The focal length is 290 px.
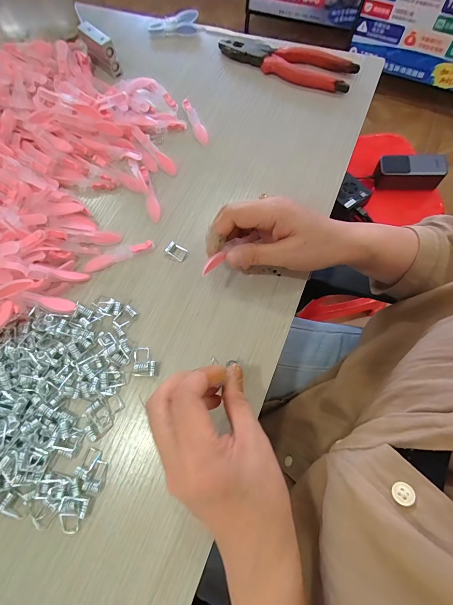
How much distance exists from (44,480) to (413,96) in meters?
1.857

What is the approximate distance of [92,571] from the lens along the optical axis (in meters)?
0.227

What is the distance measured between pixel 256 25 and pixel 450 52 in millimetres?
1080

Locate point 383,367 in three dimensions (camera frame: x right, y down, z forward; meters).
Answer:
(0.169, 0.070, 0.314)

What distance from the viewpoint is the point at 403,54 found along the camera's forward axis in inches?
50.51

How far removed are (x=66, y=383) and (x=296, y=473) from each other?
251 millimetres

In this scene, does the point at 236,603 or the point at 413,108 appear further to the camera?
the point at 413,108

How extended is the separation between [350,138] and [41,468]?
0.464m

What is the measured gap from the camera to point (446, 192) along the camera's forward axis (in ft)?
3.969

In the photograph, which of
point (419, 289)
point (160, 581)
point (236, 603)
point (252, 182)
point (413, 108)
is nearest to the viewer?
point (236, 603)

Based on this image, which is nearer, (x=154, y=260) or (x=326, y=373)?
(x=154, y=260)

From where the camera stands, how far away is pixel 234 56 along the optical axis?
39.9 cm

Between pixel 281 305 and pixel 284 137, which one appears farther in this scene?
pixel 284 137

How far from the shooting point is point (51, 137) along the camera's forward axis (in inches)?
13.77

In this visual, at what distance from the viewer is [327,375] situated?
0.350 m

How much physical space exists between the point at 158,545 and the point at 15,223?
0.318 metres

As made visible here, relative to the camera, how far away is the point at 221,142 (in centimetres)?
36.1

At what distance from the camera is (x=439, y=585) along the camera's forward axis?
0.431 ft

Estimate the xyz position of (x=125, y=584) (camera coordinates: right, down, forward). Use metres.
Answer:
(-0.078, 0.215, 0.223)

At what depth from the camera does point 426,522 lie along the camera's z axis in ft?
0.498

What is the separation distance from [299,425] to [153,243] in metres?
0.260

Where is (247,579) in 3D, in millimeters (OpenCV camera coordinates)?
(13, 167, 176)

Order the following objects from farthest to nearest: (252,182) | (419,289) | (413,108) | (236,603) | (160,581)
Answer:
1. (413,108)
2. (252,182)
3. (419,289)
4. (160,581)
5. (236,603)
